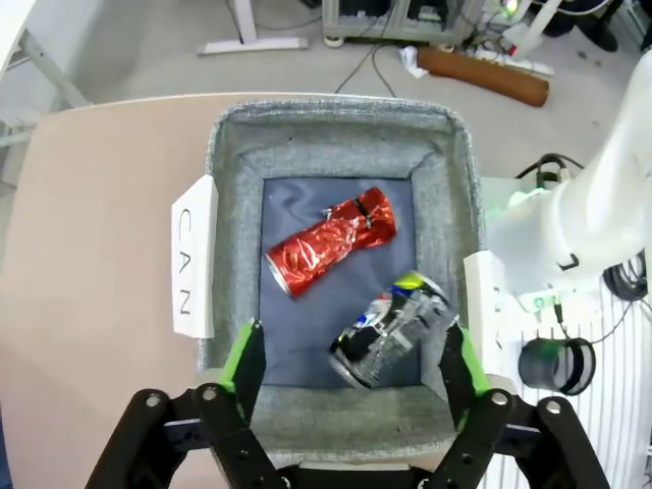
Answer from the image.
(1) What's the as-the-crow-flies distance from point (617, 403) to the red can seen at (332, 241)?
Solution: approximately 60.9 cm
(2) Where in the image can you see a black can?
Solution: (392, 327)
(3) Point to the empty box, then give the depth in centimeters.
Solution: This image doesn't seem to have an empty box in it.
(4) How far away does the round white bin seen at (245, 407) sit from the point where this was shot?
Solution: I can't spot any round white bin.
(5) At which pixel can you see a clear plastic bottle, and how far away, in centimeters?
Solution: There isn't a clear plastic bottle in this view.
